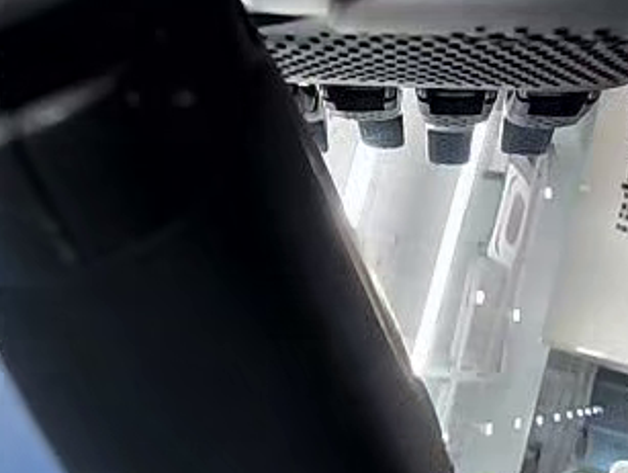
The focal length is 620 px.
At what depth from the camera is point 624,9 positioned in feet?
0.188

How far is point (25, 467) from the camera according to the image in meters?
0.158

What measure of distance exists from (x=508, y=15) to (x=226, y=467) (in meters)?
0.051

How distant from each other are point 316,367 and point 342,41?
4.0 centimetres

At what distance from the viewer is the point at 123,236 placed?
0.049m

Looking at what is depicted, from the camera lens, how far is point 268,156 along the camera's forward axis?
2.11 inches

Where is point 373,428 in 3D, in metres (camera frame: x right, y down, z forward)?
(0.006, 0.018, 0.057)

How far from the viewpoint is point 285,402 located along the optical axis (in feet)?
0.173

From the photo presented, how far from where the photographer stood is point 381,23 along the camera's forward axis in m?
0.065

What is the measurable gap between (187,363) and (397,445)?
0.022m

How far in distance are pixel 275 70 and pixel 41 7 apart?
0.059ft

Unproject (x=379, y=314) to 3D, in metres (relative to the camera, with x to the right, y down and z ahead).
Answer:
(0.007, 0.008, 0.061)

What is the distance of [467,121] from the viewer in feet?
0.409

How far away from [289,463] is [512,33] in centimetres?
5.0

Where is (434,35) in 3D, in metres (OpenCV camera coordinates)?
(0.014, -0.023, 0.069)

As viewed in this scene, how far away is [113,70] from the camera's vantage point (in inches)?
1.87

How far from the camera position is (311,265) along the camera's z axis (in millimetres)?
55

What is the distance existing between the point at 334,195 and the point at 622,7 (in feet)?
0.111
